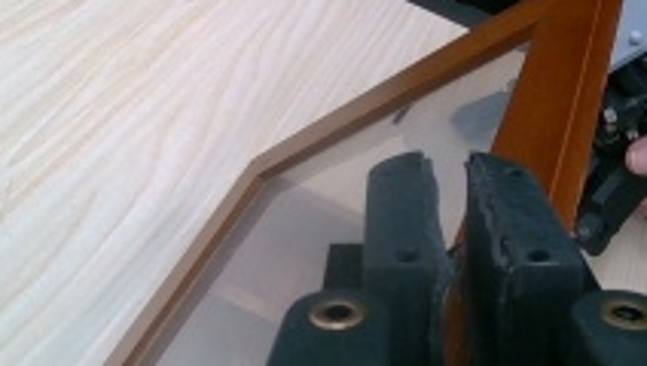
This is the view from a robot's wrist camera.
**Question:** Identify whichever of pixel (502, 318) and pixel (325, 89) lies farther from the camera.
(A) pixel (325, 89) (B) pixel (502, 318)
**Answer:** A

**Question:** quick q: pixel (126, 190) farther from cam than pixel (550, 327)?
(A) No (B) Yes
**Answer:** B

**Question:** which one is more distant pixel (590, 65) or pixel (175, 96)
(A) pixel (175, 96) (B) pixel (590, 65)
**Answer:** A

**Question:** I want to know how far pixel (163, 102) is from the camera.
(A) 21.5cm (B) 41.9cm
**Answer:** B

